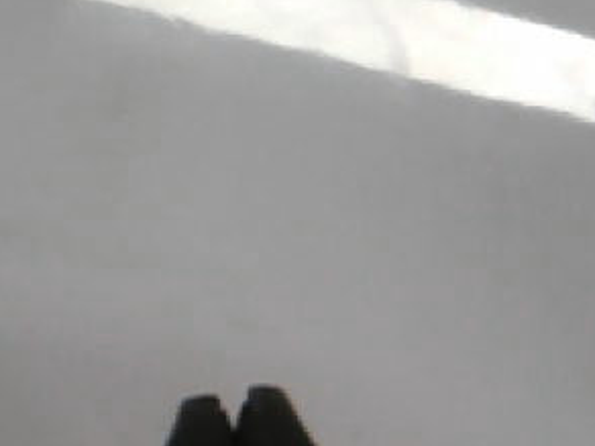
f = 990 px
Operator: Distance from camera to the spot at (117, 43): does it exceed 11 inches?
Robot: No.
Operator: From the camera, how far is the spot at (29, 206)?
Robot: ~8.0 inches.
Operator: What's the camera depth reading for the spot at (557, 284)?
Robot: ~8.5 inches.
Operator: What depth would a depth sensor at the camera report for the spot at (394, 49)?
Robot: ~8.7 inches.
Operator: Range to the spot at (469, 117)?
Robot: ~8.7 inches.
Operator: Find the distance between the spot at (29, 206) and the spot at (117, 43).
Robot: ~1.6 inches.
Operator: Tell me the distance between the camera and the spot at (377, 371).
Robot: ~8.1 inches.
